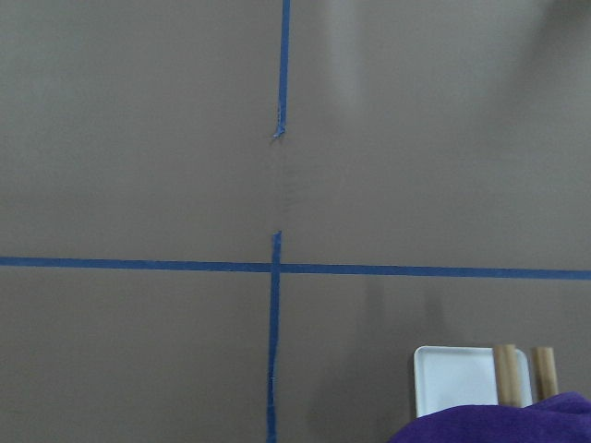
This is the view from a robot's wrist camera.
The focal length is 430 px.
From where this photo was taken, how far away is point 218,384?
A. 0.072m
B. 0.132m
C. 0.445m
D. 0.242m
C.
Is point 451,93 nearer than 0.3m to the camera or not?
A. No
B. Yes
A.
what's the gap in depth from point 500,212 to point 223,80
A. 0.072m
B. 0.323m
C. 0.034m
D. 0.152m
A.
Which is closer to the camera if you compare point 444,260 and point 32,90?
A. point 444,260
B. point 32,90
A.
